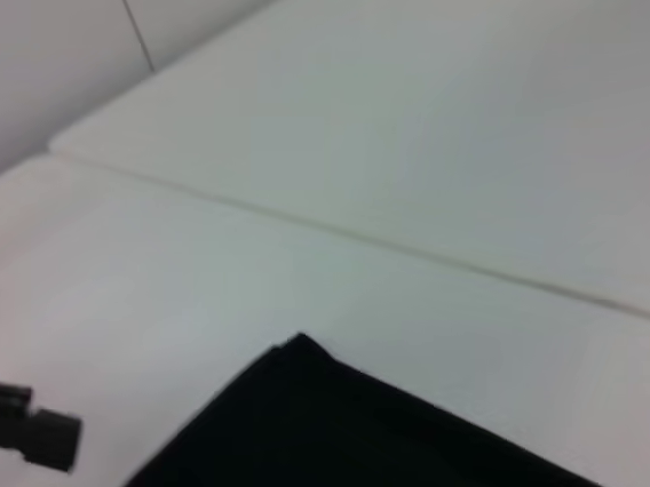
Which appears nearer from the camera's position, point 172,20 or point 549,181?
point 549,181

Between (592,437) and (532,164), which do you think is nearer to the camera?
(592,437)

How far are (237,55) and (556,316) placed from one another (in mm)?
551

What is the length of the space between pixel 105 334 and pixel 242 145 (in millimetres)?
231

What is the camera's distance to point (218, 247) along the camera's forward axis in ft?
1.598

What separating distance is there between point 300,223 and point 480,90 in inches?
8.21

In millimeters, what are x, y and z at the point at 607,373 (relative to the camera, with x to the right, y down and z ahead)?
(130, 60, 322)

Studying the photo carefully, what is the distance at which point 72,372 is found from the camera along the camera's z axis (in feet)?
1.364

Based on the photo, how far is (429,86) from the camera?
24.10 inches

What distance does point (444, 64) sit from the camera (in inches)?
25.22

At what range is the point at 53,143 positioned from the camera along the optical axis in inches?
28.22

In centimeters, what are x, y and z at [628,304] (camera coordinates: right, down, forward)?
(15.4, 3.1, 35.3)

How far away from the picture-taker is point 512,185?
0.462m

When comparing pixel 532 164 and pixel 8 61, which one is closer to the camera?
pixel 532 164

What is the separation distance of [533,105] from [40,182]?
0.442 meters

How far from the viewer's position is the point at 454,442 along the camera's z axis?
304mm

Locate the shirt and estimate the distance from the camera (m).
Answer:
(335, 429), 0.326 m

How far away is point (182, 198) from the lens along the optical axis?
55.8cm
